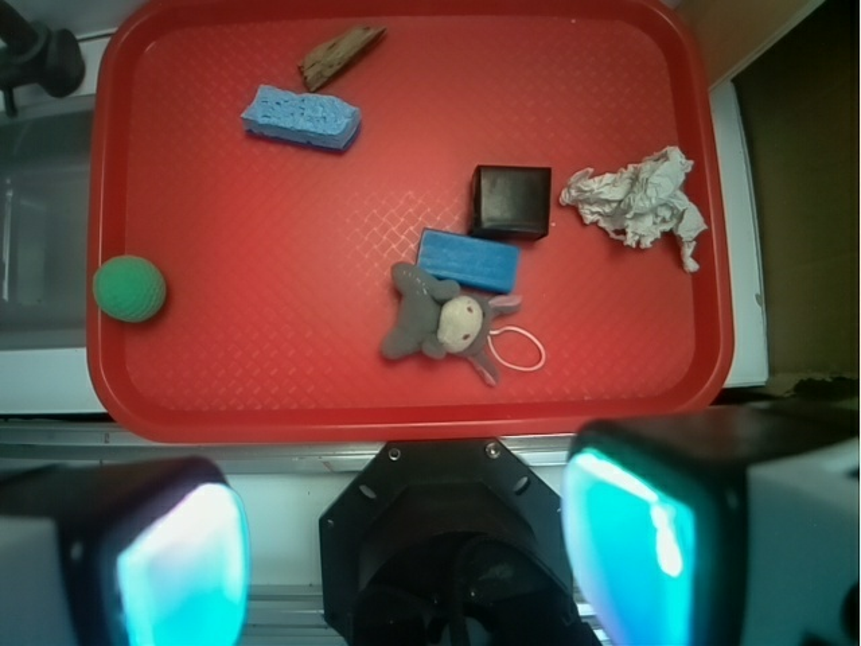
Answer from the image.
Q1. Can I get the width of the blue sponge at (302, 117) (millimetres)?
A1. Probably around 30 mm.

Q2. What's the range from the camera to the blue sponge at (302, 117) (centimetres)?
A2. 26.6 cm from the camera.

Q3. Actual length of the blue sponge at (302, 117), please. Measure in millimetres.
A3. Around 68 mm, longest side.

